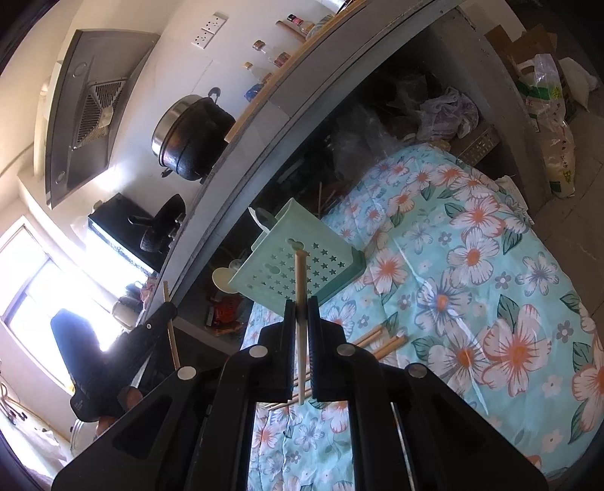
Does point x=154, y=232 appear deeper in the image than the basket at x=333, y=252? yep
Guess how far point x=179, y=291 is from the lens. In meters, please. approximately 0.771 meters
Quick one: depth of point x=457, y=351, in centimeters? approximately 15.4 centimeters
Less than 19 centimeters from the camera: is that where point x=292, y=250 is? nope
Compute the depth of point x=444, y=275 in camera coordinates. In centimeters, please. approximately 21.1 centimeters
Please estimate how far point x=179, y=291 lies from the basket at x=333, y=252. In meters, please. approximately 0.683 meters
